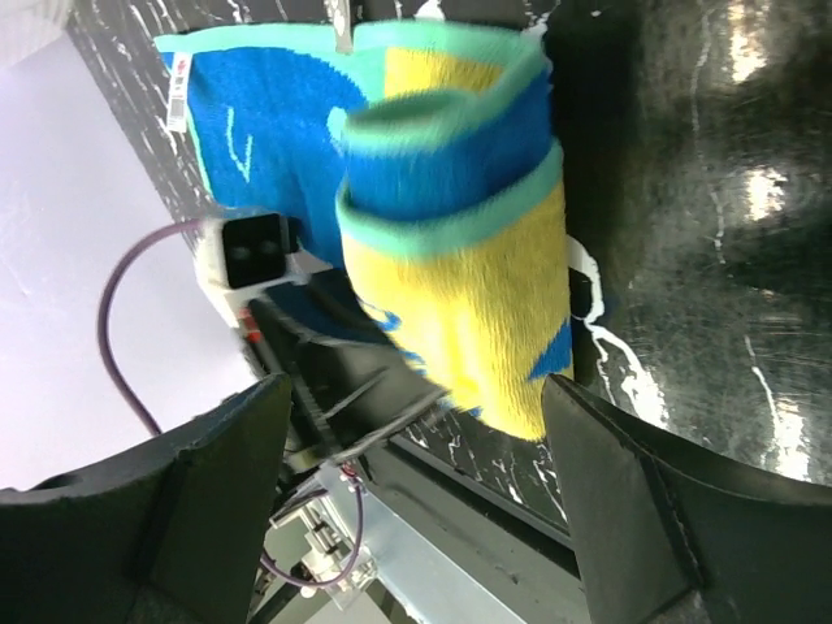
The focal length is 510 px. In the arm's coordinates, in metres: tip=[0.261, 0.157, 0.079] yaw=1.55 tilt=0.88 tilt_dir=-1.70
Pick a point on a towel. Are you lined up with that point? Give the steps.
Towel: pixel (451, 217)
Going straight down, the gripper lands at: (497, 328)
Gap right in the image ≈ -0.012 m
Gap up in the image ≈ 0.041 m
Image right, in the arm's axes = (cos(yaw), sin(yaw)) = (cos(1.55), sin(1.55)) = (0.021, 1.000)
Image up, in the arm's axes = (-sin(yaw), cos(yaw)) = (-1.000, 0.021)
Move = gap right × image right + gap up × image up = -0.012 × (0.021, 1.000) + 0.041 × (-1.000, 0.021) = (-0.041, -0.011) m
Target = tip + move = (0.261, 0.157) + (-0.041, -0.011) = (0.220, 0.146) m
Length of the move = √((-0.041)² + (-0.011)²) = 0.042 m
Lined up (within 0.02 m)? 0.042 ≥ 0.02, so no
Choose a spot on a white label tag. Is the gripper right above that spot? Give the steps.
White label tag: pixel (180, 70)
Going straight down, the gripper lands at: (497, 328)
Gap right in the image ≈ -0.312 m
Gap up in the image ≈ -0.004 m
Image right, in the arm's axes = (cos(yaw), sin(yaw)) = (cos(1.55), sin(1.55)) = (0.021, 1.000)
Image up, in the arm's axes = (-sin(yaw), cos(yaw)) = (-1.000, 0.021)
Move = gap right × image right + gap up × image up = -0.312 × (0.021, 1.000) + (-0.004) × (-1.000, 0.021) = (-0.003, -0.312) m
Target = tip + move = (0.261, 0.157) + (-0.003, -0.312) = (0.258, -0.155) m
Length of the move = √((-0.003)² + (-0.312)²) = 0.312 m
Lined up (within 0.02 m)? 0.312 ≥ 0.02, so no
